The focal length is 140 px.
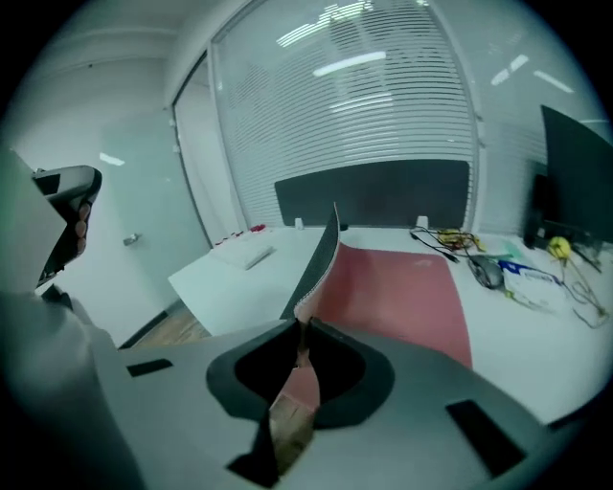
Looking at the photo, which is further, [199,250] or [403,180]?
[199,250]

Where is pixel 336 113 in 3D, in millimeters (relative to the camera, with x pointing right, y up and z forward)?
(117, 512, 432)

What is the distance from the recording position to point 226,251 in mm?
612

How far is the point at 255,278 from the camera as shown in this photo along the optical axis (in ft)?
1.286

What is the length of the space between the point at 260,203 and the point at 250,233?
0.188 meters

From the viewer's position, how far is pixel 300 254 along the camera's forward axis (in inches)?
18.60

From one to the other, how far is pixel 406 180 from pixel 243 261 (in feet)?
2.001

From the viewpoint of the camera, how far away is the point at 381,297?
25.6 centimetres

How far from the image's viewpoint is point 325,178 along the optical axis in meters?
0.540

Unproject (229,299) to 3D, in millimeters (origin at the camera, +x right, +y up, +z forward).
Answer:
(-195, -134, 330)

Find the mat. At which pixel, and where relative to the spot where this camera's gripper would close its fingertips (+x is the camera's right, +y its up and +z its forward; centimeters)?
[393, 297], offset (17.6, -4.5, 14.1)

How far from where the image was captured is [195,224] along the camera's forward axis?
4.548 feet

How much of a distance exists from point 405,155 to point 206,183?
207.8cm

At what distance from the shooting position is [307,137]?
0.530 meters

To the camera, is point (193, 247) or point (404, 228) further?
point (193, 247)

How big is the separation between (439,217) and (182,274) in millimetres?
1045

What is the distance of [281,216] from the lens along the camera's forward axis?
792mm

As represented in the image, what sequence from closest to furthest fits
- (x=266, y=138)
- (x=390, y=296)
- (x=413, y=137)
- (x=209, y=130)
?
(x=390, y=296), (x=413, y=137), (x=266, y=138), (x=209, y=130)
